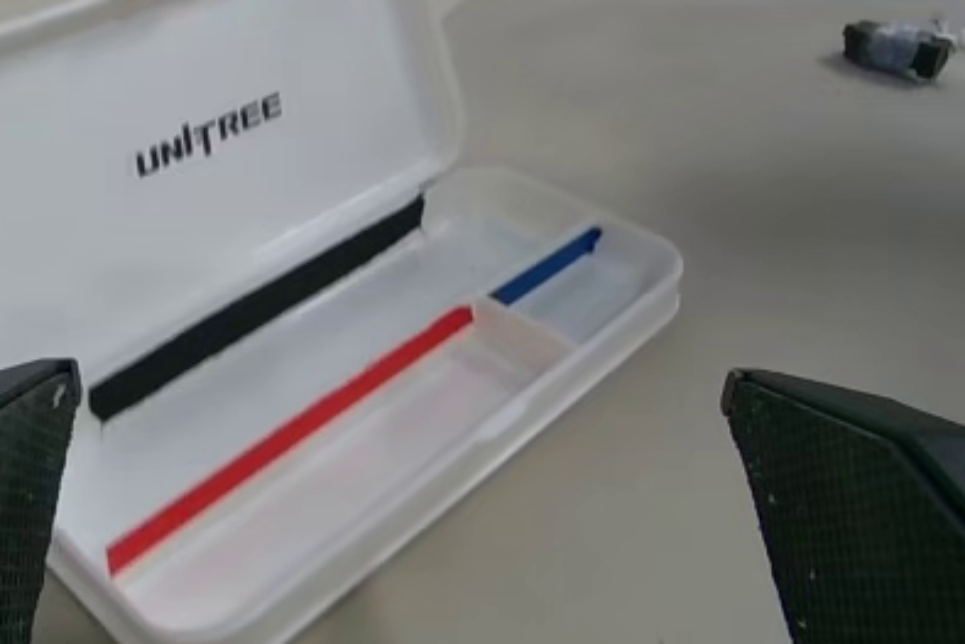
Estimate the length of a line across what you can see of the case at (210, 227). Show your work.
Real size ~ 15.2 cm
Endpoints: (33, 16), (444, 505)
Size in pixels = sqrt((444 - 33)**2 + (505 - 16)**2) = 639 px
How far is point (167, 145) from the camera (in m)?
0.257
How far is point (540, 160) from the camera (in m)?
0.361
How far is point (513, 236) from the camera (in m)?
0.322
